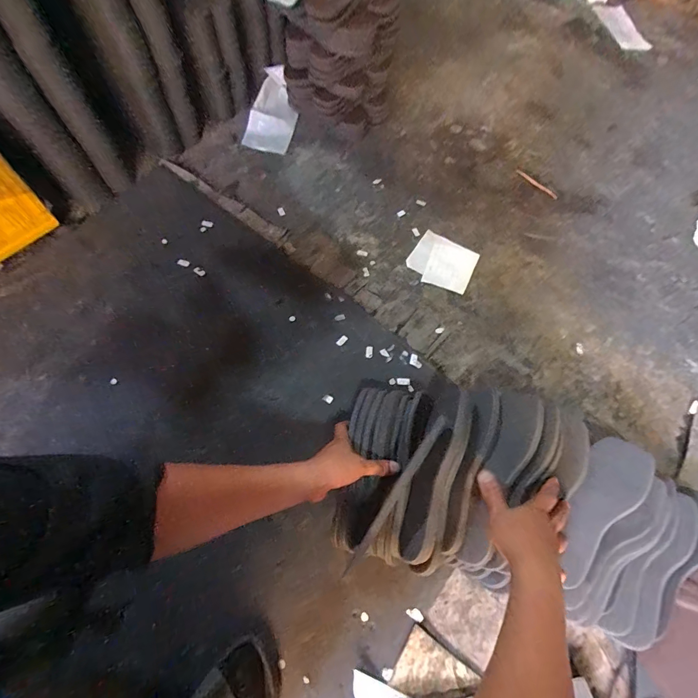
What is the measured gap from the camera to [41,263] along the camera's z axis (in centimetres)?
79.2

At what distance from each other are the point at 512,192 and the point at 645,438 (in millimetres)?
641

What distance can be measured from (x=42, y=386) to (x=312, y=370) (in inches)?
19.67

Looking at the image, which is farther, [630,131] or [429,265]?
[630,131]

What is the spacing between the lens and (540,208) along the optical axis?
924 mm

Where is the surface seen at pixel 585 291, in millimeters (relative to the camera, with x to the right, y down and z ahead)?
(522, -126, 809)

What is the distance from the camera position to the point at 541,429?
1.643 ft

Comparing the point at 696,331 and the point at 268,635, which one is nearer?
the point at 268,635

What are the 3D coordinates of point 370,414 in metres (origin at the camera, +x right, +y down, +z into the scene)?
(0.035, 0.106, 0.594)

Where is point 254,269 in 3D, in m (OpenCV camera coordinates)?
(-0.217, -0.184, 0.846)

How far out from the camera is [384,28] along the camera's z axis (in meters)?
0.81

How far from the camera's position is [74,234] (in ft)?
2.70

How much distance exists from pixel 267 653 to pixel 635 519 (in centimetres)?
55.2

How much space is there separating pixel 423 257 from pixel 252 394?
0.48m

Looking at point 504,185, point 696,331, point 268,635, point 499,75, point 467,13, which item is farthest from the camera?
point 467,13

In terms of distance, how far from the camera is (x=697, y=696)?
460 mm

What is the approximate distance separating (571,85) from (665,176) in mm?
418

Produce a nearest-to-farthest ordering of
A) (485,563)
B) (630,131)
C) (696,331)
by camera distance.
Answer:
1. (485,563)
2. (696,331)
3. (630,131)

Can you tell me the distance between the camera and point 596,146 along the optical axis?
1023mm

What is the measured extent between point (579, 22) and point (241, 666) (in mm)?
2050

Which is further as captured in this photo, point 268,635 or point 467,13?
point 467,13

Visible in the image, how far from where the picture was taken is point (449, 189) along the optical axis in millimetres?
944

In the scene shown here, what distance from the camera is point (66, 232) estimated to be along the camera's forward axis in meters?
0.82
